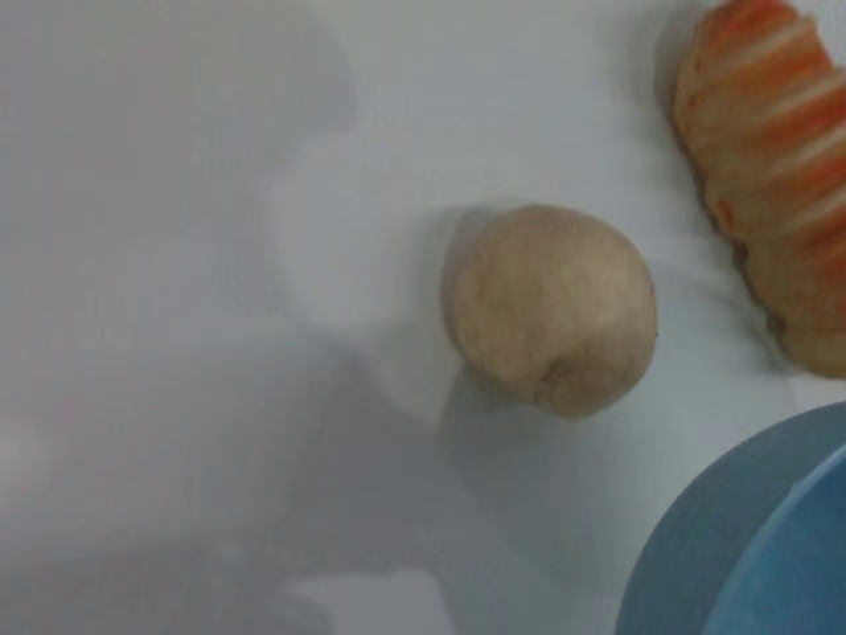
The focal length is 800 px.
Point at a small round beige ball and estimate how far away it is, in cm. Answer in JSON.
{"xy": [553, 306], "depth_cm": 22.1}
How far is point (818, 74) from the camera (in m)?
0.259
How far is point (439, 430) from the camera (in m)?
0.247
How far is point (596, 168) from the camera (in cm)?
27.9
